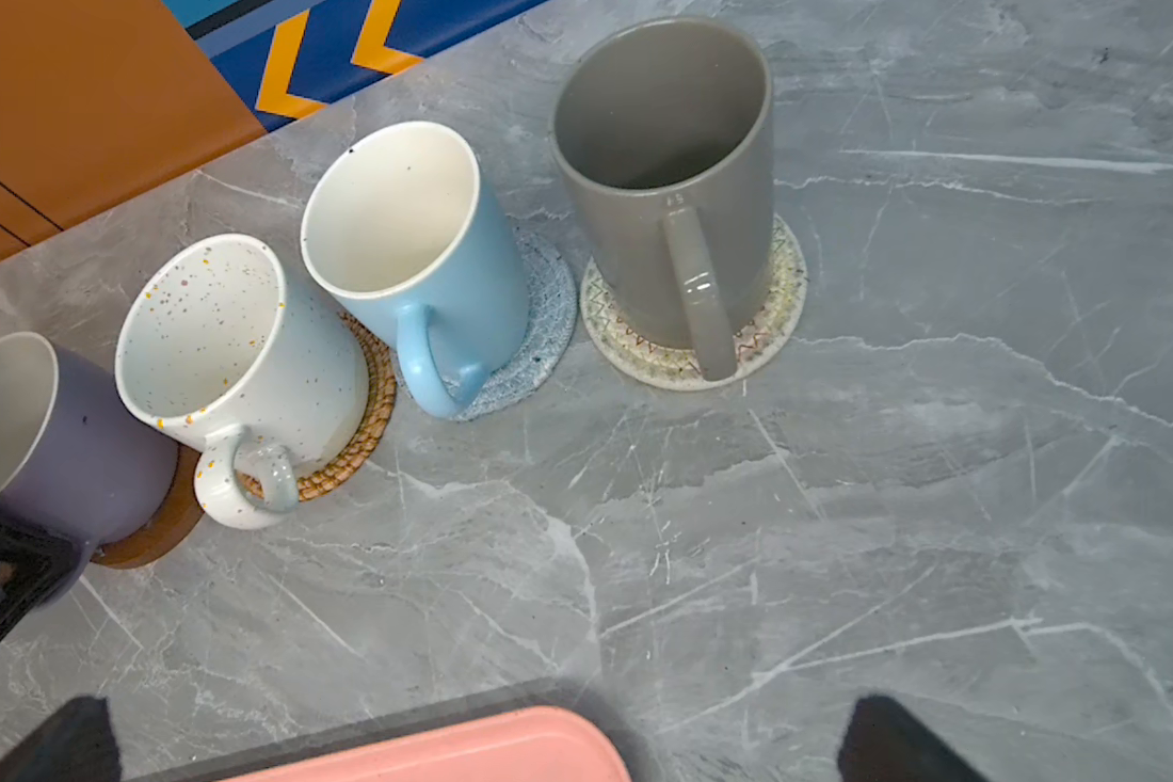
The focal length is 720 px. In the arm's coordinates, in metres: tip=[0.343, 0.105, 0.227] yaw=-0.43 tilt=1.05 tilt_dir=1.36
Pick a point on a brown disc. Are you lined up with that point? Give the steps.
Brown disc: at (154, 536)
Where the gripper would land, going straight down: (692, 762)
Error right in the image ≈ -0.269 m
Error up in the image ≈ 0.105 m
Image right, in the arm's axes = (cos(yaw), sin(yaw)) = (cos(-0.43), sin(-0.43)) = (0.909, -0.417)
Image up, in the arm's axes = (-sin(yaw), cos(yaw)) = (0.417, 0.909)
Move = error right × image right + error up × image up = -0.269 × (0.909, -0.417) + 0.105 × (0.417, 0.909) = (-0.201, 0.208) m
Goal = tip + move = (0.343, 0.105) + (-0.201, 0.208) = (0.142, 0.313) m
Length of the move = √((-0.201)² + 0.208²) = 0.289 m
Lined up (within 0.02 m)? 0.289 ≥ 0.02, so no
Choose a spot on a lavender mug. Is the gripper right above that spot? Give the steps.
Lavender mug: at (45, 434)
Where the gripper would land, going straight down: (692, 762)
Error right in the image ≈ -0.252 m
Error up in the image ≈ 0.123 m
Image right, in the arm's axes = (cos(yaw), sin(yaw)) = (cos(-0.43), sin(-0.43)) = (0.909, -0.417)
Image up, in the arm's axes = (-sin(yaw), cos(yaw)) = (0.417, 0.909)
Move = error right × image right + error up × image up = -0.252 × (0.909, -0.417) + 0.123 × (0.417, 0.909) = (-0.178, 0.217) m
Goal = tip + move = (0.343, 0.105) + (-0.178, 0.217) = (0.165, 0.322) m
Length of the move = √((-0.178)² + 0.217²) = 0.281 m
Lined up (within 0.02 m)? 0.281 ≥ 0.02, so no
